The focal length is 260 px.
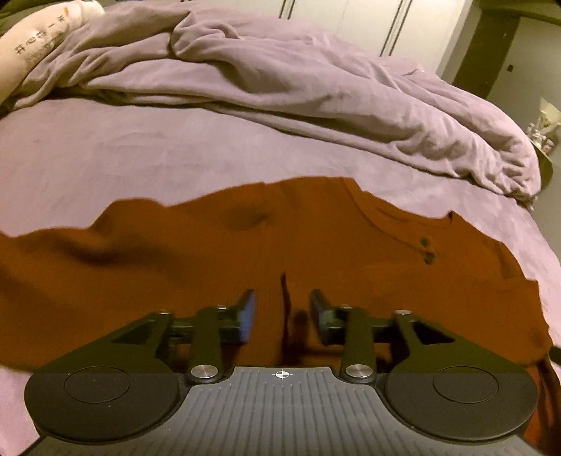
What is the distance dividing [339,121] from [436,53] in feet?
6.29

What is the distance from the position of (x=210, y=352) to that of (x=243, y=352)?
8.9cm

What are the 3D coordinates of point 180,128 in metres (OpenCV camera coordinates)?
(-0.148, -0.151, 0.345)

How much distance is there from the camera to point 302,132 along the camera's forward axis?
16.34 inches

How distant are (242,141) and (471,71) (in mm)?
3856

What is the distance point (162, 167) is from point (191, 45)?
0.31 m

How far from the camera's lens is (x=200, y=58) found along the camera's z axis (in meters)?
0.40

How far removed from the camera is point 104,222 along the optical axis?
0.577 ft

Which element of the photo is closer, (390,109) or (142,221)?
(142,221)

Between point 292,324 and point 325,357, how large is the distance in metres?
0.03

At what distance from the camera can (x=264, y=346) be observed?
15.7 centimetres

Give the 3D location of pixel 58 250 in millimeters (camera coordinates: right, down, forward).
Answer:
(-183, 15, 158)

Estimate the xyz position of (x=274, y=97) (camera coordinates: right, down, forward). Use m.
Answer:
(-0.012, -0.225, 0.402)

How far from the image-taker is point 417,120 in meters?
0.42

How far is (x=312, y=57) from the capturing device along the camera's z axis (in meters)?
0.45

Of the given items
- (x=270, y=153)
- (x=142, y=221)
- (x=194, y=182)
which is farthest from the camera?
(x=270, y=153)

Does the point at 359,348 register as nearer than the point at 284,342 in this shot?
Yes

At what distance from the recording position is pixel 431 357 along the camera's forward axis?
6.0 centimetres

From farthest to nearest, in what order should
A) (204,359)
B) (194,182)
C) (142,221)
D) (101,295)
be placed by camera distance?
(194,182)
(142,221)
(101,295)
(204,359)

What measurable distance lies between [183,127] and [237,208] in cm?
19.7

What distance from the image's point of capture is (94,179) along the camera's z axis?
0.24 metres

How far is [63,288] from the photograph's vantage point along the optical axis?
141mm
